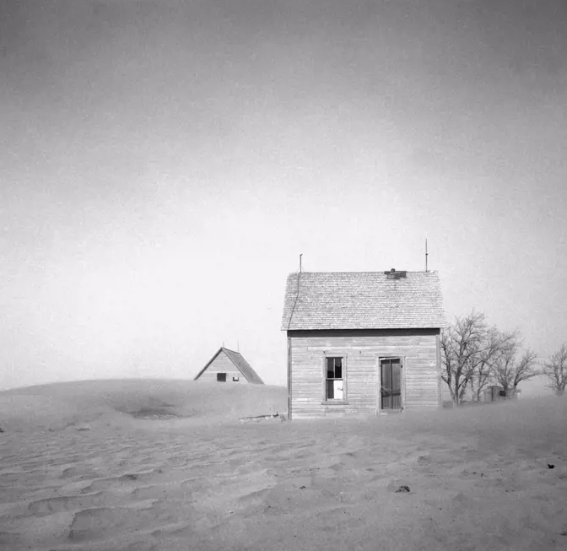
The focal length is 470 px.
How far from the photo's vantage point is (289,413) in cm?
1794

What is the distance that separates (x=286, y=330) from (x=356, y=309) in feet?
9.85

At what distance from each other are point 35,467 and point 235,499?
3484 millimetres

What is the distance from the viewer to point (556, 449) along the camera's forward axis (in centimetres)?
656

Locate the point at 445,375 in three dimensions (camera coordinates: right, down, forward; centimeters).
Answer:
(1146, 709, 3320)

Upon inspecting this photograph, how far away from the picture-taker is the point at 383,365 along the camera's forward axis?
18.5 metres

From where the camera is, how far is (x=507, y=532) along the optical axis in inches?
134

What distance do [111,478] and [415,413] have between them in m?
12.4

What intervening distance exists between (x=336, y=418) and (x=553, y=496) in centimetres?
1372

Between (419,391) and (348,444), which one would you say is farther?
(419,391)

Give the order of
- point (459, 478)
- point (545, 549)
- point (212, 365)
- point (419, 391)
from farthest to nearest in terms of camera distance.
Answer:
point (212, 365) > point (419, 391) > point (459, 478) > point (545, 549)

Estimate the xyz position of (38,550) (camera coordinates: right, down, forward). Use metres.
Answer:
(-1.72, 1.93, 3.29)

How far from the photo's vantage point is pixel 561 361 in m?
41.8

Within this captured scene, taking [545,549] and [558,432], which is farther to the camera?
[558,432]

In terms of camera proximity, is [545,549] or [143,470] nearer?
[545,549]

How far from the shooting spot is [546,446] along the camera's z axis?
22.7 ft

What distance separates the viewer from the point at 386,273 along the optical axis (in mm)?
20912

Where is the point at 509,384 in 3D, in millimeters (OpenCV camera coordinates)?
(18293, 8850, 37939)

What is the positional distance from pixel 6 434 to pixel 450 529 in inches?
504

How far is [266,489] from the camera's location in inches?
186

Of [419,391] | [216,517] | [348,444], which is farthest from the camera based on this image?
[419,391]

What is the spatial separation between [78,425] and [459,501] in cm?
1781

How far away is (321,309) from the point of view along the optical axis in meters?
19.3
